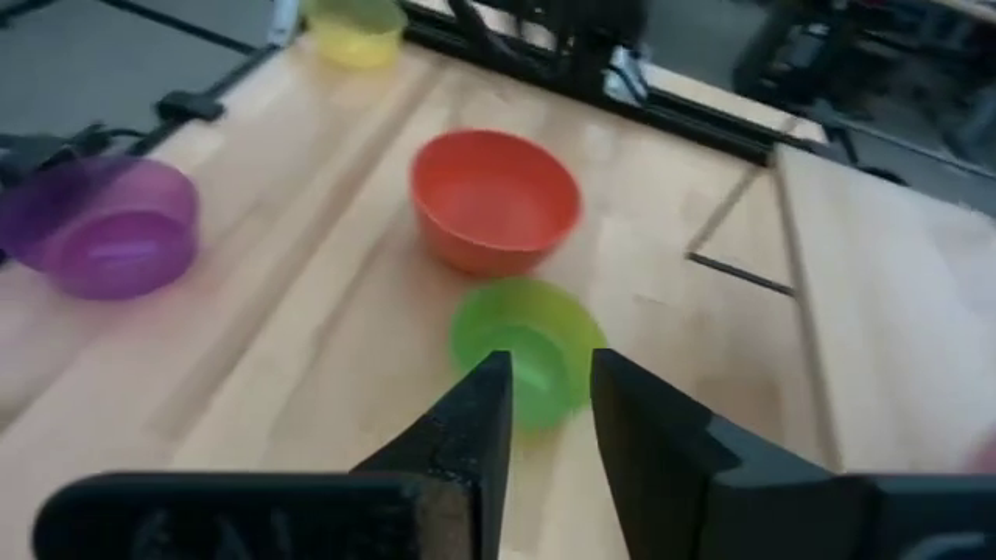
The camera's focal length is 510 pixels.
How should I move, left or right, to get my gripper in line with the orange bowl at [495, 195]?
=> From what I can see, left.
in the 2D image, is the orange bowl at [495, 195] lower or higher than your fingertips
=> In the 2D image, the orange bowl at [495, 195] appears higher than the fingertips.
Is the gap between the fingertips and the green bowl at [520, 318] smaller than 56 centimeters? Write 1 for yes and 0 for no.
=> 1
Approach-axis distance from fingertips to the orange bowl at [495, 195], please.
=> 15.6 inches forward.
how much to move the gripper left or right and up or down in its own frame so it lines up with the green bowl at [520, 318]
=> You'd move 0.3 inches right and 4.6 inches down.
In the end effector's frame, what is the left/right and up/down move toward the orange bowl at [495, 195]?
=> Shift 0.5 inches left and 1.4 inches down.
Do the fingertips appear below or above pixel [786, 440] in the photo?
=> The fingertips appear above pixel [786, 440] in the photo.
